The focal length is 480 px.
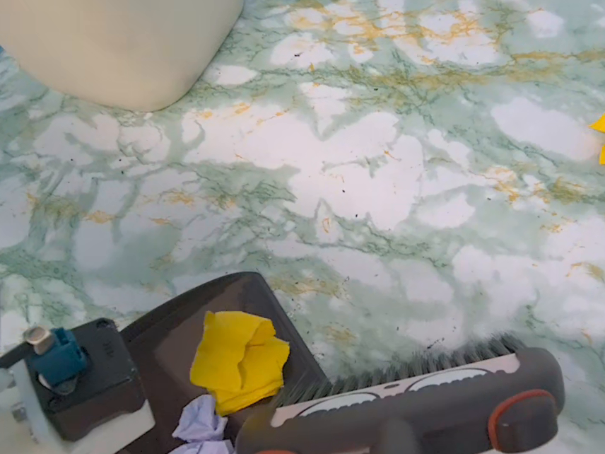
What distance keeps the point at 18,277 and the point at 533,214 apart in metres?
0.393

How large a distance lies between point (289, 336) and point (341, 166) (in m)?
0.138

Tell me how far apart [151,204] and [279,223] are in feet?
0.374

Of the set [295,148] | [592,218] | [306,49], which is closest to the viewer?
[592,218]

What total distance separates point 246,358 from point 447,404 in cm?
15.2

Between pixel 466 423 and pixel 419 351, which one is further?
pixel 419 351

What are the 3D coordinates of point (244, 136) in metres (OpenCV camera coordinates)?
(-0.043, -0.069, 0.423)

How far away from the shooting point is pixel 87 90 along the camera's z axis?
46.7 cm

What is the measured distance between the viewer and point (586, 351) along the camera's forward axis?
24.8 centimetres

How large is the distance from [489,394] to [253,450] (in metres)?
0.087

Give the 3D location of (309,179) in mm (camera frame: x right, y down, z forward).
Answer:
(9, -33, 378)

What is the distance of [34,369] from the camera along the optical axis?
0.188 meters

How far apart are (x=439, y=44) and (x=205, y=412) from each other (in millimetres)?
329

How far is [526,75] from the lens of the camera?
14.38 inches

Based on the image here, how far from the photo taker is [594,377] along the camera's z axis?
239 millimetres

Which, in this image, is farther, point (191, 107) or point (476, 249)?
point (191, 107)

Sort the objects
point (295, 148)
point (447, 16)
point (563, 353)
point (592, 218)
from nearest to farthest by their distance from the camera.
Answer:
point (563, 353) → point (592, 218) → point (295, 148) → point (447, 16)

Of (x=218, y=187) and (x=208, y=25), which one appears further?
(x=208, y=25)

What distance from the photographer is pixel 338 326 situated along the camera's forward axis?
0.308 metres

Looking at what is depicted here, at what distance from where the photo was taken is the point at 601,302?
0.850ft

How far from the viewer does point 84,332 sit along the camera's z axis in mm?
204

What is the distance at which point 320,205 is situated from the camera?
36.2cm

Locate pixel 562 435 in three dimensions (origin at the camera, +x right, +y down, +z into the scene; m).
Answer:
(0.143, 0.107, 0.230)
